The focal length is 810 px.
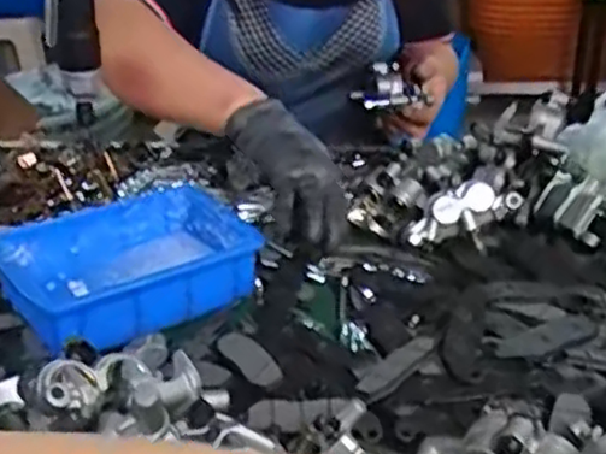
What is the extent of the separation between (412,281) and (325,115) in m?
0.355

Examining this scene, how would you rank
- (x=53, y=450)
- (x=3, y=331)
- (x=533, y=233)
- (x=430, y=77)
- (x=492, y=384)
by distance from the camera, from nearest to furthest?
1. (x=53, y=450)
2. (x=492, y=384)
3. (x=3, y=331)
4. (x=533, y=233)
5. (x=430, y=77)

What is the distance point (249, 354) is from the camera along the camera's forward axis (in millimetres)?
600

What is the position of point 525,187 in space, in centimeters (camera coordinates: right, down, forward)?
(22.2, -4.0, 81.9)

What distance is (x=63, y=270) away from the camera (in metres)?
0.730

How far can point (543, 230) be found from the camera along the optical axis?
76.6 cm

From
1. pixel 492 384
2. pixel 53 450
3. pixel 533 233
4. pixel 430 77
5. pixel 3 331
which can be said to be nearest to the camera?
pixel 53 450

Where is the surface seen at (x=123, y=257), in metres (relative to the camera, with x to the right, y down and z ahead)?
(-0.169, 0.028, 0.762)

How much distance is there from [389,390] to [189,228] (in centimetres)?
30.0

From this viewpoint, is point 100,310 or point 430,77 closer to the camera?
point 100,310

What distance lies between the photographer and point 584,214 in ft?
2.385

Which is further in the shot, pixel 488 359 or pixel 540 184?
pixel 540 184

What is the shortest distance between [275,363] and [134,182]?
43.4 centimetres

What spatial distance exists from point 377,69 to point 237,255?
34.6 cm

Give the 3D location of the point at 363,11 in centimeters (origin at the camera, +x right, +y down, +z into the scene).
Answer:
(7.3, -26.1, 99.0)

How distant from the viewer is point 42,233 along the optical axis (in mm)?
714

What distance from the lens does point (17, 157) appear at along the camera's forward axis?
1.023 metres

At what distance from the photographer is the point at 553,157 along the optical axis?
0.800 m

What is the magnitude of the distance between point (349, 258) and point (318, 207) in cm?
5.8

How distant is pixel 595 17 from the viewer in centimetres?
266.3

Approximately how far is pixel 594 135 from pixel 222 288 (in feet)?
1.454

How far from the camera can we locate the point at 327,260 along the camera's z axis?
2.532ft

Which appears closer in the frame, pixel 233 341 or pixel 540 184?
pixel 233 341
